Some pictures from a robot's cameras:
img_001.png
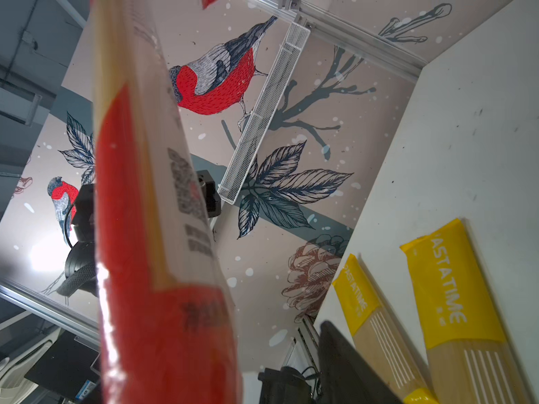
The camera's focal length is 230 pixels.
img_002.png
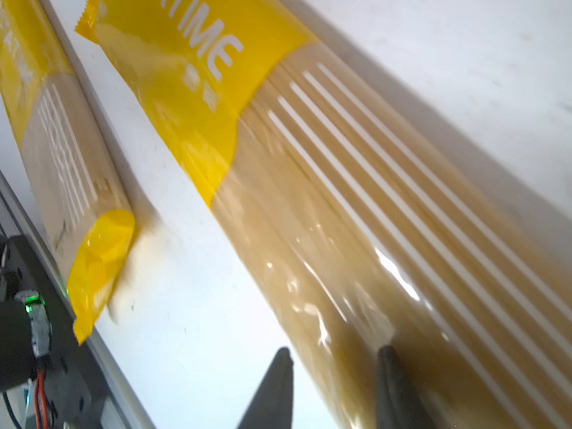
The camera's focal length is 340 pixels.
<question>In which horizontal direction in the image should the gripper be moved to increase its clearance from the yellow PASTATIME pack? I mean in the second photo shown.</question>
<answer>right</answer>
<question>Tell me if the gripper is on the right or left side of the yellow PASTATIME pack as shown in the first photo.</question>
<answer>left</answer>
